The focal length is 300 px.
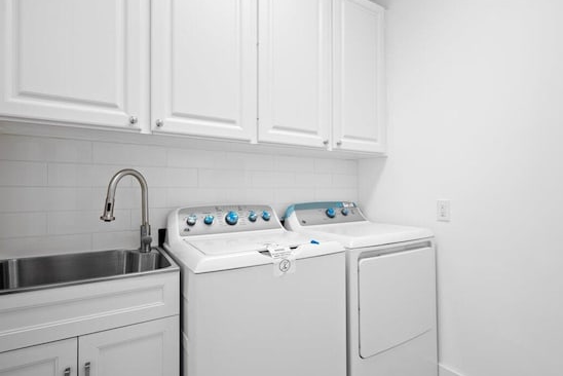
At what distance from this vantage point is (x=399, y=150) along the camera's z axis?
1989 millimetres

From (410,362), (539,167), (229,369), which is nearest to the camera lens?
(229,369)

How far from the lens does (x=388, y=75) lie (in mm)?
2059

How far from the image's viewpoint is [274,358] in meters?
1.20

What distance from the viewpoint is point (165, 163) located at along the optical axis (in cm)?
167

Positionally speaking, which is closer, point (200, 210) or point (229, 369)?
point (229, 369)

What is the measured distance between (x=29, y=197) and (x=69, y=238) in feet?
0.80

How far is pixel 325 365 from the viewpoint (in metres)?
1.32

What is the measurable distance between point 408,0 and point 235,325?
217 cm

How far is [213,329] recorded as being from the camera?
1.08 meters

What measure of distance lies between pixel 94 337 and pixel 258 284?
576 mm

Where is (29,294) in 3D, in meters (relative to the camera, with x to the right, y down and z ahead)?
(-0.78, 0.33, 0.97)

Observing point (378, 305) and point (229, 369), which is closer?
point (229, 369)

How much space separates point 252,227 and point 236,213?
0.40 feet

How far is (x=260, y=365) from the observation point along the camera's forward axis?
1168mm

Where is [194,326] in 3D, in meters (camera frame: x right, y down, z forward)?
(-0.30, 0.49, 1.07)

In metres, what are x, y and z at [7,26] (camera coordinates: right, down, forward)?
(-0.94, -0.56, 1.08)

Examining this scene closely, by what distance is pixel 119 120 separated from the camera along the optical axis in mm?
1249

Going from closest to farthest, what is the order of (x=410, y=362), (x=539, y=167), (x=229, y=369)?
(x=229, y=369)
(x=539, y=167)
(x=410, y=362)

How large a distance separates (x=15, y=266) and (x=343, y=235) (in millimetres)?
1474

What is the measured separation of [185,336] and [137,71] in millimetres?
1096

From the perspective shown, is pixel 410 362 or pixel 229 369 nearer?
pixel 229 369

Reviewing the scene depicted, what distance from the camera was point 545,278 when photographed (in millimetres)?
1303
